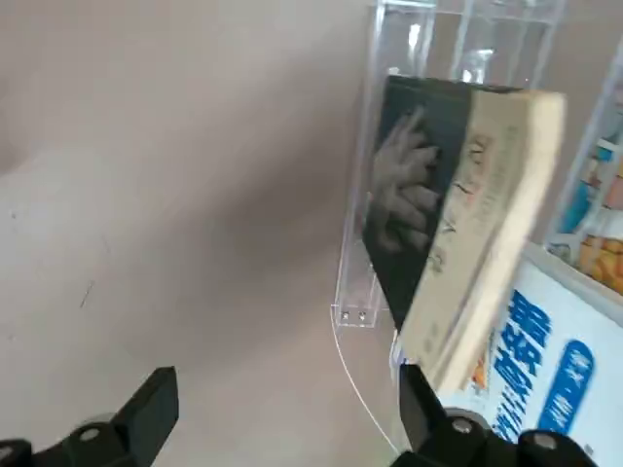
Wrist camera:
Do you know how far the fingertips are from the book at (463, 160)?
About 13.8 cm straight-line.
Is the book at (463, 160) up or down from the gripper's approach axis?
You'd move up.
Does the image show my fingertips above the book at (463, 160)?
No.
